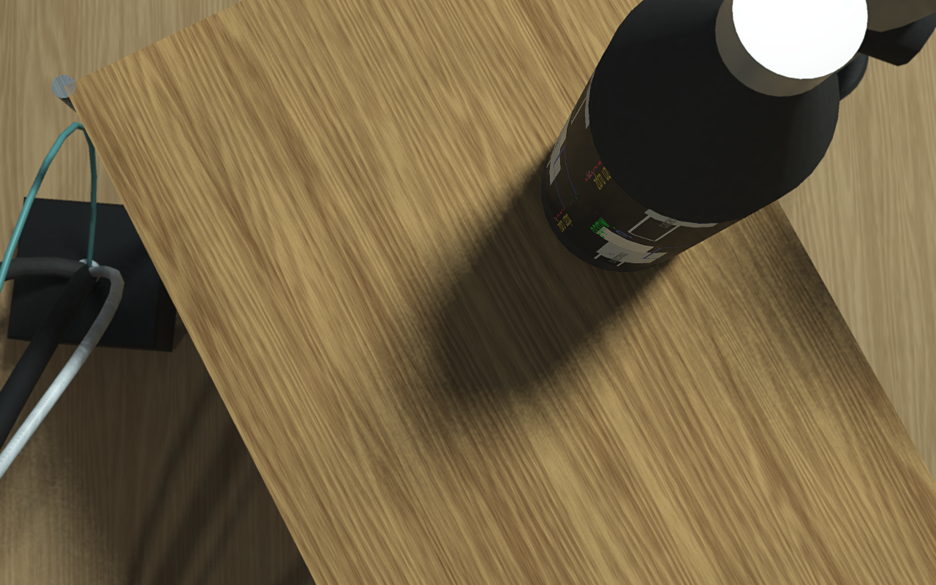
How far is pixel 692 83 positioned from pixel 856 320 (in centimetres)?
53.6

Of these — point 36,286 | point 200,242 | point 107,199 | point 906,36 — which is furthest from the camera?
point 107,199

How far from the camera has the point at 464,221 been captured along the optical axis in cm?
40.2

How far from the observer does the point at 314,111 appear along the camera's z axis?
0.403 meters

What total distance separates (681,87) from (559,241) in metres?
0.158

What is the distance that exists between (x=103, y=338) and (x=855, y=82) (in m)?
0.547

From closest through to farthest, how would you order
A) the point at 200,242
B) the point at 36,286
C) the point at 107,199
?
the point at 200,242 < the point at 36,286 < the point at 107,199

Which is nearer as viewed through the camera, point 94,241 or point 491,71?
point 491,71

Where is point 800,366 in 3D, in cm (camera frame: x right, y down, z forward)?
(13.4, 3.0, 40.2)

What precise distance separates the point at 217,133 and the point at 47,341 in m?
0.230

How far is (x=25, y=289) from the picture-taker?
0.649m

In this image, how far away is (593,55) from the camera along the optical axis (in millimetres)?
412

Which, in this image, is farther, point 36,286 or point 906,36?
point 36,286

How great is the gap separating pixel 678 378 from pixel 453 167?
12.4 centimetres

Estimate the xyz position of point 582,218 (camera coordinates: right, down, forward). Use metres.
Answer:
(0.040, -0.026, 0.349)

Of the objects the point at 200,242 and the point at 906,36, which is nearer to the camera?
the point at 200,242

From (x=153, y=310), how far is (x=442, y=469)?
0.332 metres

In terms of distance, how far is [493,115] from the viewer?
407 mm

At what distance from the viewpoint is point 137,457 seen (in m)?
0.689

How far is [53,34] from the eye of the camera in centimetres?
71.7

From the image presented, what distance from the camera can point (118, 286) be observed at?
0.565 meters

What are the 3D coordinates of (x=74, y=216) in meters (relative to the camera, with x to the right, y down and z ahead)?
(-0.259, -0.050, 0.656)

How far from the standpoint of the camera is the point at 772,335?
1.323 feet
